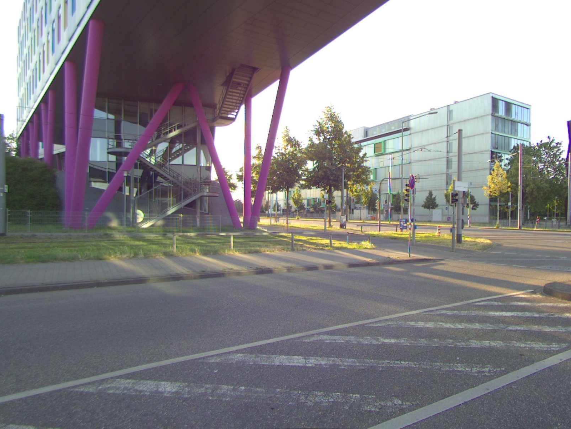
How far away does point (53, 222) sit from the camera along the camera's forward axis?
90.8ft

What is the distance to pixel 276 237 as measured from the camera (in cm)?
2114

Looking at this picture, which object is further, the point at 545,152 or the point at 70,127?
the point at 545,152

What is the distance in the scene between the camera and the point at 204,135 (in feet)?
103

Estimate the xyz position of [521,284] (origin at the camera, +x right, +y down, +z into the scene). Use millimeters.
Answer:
(5436, 1551, 7703)

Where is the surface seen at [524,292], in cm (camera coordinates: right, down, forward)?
(489, 153, 685)

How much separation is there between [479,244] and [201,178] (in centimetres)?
2309

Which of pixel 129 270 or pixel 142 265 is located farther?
pixel 142 265

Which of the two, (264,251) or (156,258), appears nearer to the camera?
(156,258)

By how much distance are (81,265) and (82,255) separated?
1550 mm

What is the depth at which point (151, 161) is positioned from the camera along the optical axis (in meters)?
35.3

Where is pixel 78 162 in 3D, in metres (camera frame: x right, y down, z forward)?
(-13.47, -3.27, 24.02)

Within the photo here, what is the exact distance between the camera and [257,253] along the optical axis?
12.9 m

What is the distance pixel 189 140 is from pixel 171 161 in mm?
2709

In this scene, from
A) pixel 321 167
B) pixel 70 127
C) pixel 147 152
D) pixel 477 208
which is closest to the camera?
pixel 70 127

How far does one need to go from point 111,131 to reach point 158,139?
23.2ft

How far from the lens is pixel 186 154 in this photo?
42.6m

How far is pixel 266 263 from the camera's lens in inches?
425

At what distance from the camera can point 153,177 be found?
35348mm

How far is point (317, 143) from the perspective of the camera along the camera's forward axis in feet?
131

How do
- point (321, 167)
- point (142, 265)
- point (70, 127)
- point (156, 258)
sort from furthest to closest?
1. point (321, 167)
2. point (70, 127)
3. point (156, 258)
4. point (142, 265)

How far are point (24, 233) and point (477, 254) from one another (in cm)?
2282

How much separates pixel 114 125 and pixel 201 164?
8492 millimetres
